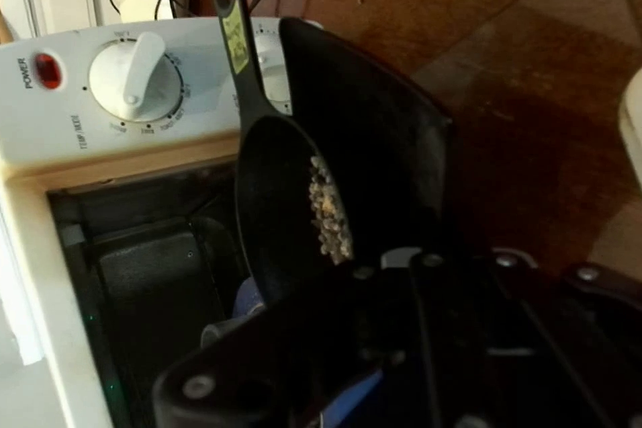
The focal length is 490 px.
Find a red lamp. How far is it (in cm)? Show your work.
Pixel: (48, 70)
Edge pixels: (44, 53), (51, 89)
Apparent size = √((51 − 44)² + (89 − 53)²) = 37 px
True size ≈ 1.6 cm
Distance = focal length × true size / apparent size = 490 × 1.6 / 37 = 21.2 cm
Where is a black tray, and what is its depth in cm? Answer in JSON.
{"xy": [379, 125], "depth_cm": 16.7}
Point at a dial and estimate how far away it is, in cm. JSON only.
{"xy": [135, 80], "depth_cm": 21.6}
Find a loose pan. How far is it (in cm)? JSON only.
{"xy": [277, 197], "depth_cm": 22.6}
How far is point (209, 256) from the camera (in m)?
0.460
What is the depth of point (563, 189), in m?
0.224
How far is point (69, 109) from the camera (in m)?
0.216
